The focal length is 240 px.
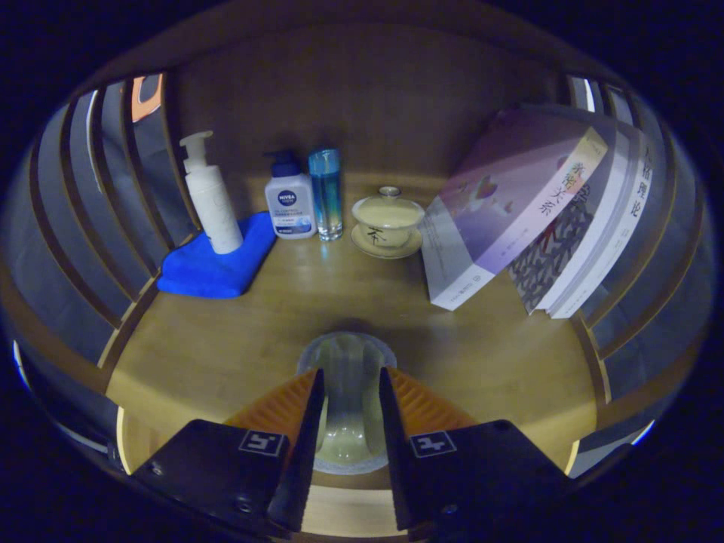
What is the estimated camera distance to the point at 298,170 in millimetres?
252

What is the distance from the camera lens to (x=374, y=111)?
0.701 ft

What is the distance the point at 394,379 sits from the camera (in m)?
0.124

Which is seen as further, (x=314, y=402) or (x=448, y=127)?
(x=448, y=127)

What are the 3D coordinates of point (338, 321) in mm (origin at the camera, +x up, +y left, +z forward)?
(-52, 22, 217)

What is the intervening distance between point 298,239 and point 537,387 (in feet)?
1.126

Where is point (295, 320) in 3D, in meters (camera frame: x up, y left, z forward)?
(-0.052, 0.062, 0.217)

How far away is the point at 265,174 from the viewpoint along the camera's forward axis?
27.9 centimetres

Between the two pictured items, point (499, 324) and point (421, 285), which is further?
point (421, 285)

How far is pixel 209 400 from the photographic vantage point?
0.144 meters

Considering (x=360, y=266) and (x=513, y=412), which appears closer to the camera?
(x=513, y=412)

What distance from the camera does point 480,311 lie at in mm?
221

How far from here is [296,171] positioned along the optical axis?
25.0cm

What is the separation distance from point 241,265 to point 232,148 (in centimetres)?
18.1

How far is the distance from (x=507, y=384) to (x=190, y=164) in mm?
403

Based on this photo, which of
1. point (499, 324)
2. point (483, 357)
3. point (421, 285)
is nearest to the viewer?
point (483, 357)

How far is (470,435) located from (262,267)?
0.916 ft

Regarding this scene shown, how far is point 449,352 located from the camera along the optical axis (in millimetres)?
188

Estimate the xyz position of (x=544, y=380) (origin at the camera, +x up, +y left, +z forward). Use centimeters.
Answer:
(-11.4, -17.0, 15.2)

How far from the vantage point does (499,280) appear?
0.254 m

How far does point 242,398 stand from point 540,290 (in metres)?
0.304

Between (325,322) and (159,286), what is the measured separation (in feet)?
0.757

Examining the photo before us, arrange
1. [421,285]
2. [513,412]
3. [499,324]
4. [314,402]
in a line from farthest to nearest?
[421,285], [499,324], [513,412], [314,402]
